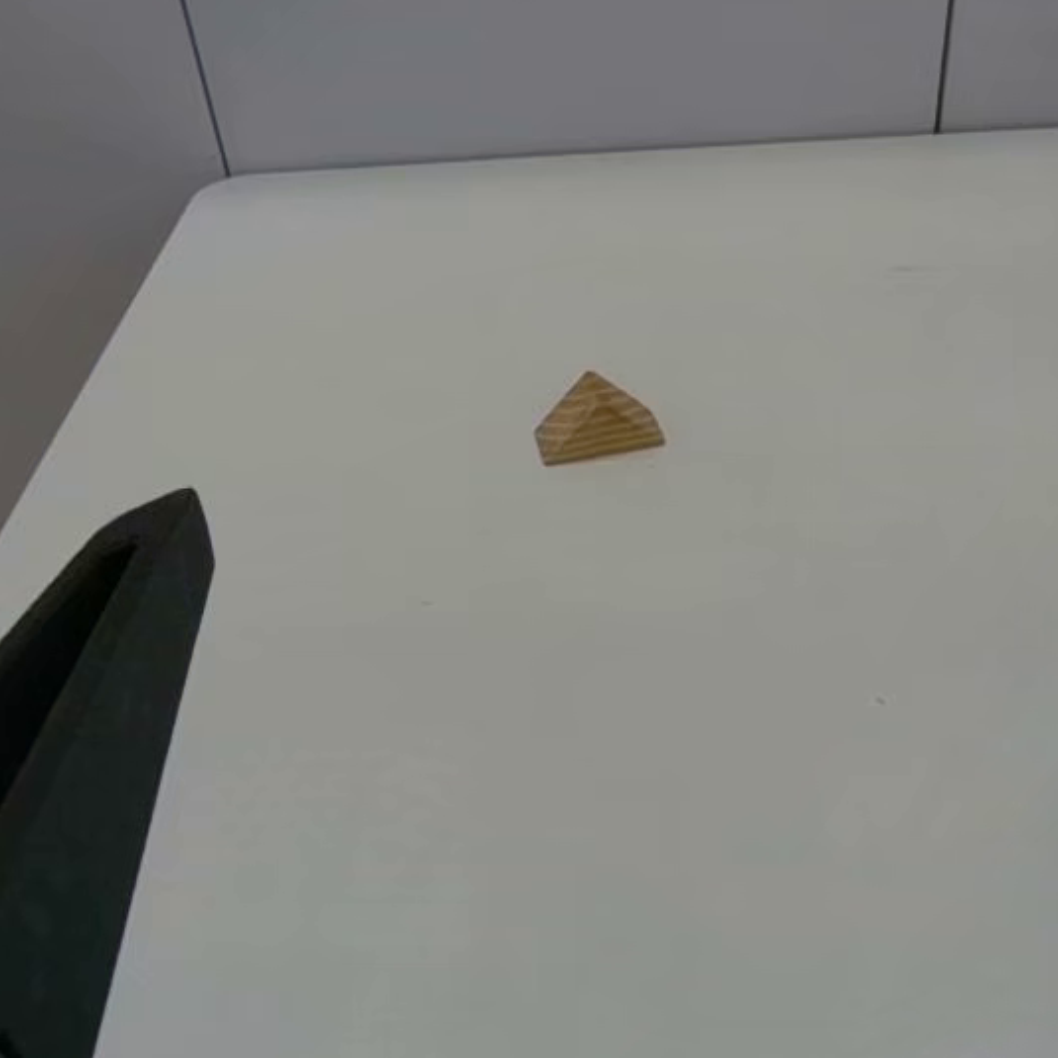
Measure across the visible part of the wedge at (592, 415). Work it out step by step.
Physical size: about 4.3 cm
Edges: (536, 427), (645, 405)
Apparent size = sqrt((645 - 536)^2 + (427 - 405)^2) = 111 px
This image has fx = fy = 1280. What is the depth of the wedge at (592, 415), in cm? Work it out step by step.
Depth = focal length * physical size / apparent size = 1280 * 4.3 / 111 = 49.6 cm
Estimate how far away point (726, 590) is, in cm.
43.7
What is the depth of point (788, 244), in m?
0.623
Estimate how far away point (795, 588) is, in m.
0.435
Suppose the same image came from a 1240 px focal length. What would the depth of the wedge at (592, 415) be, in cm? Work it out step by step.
Depth = focal length * physical size / apparent size = 1240 * 4.3 / 111 = 48.0 cm
